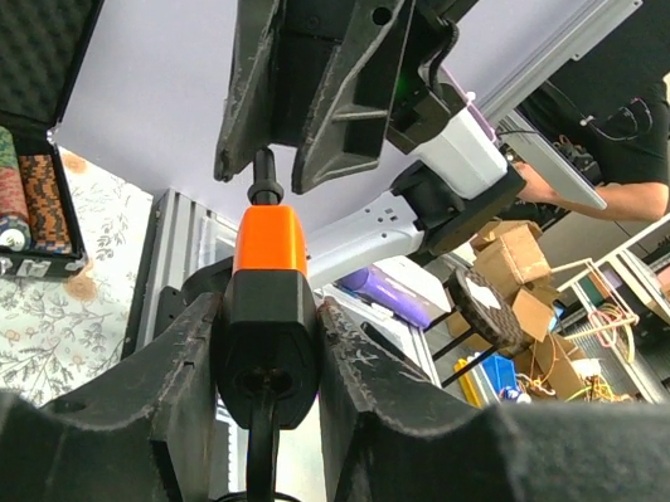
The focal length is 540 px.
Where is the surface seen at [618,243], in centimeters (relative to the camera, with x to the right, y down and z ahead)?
(223.3, -6.3, 454.6)

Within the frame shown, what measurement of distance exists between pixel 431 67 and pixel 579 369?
351.8 centimetres

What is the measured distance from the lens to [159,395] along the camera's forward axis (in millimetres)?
76

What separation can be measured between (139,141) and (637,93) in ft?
2.551

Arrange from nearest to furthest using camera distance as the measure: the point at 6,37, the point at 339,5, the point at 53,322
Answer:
1. the point at 339,5
2. the point at 53,322
3. the point at 6,37

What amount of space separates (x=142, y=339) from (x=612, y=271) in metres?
4.216

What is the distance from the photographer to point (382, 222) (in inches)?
22.76

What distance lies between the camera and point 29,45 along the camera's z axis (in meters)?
0.600

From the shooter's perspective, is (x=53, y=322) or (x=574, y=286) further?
(x=574, y=286)

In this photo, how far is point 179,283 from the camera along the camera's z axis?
71.0 centimetres

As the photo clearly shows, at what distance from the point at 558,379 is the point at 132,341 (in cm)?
326.7

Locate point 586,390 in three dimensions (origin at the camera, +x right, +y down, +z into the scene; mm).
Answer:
(1424, 799, 3281)

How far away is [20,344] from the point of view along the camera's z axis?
499 millimetres

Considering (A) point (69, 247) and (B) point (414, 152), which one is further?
(A) point (69, 247)

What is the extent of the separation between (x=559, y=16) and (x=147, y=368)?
0.817m

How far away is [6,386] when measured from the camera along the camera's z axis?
46.3cm

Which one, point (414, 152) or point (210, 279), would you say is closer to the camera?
point (414, 152)

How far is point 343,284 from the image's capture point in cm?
103.1

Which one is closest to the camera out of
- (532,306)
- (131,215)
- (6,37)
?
(6,37)

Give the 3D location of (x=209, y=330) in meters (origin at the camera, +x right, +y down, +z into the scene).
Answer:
(-0.027, 0.017, 0.112)

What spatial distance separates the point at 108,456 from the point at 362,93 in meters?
0.207

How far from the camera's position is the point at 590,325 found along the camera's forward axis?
4.034 meters

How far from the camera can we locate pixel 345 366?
9.4 cm
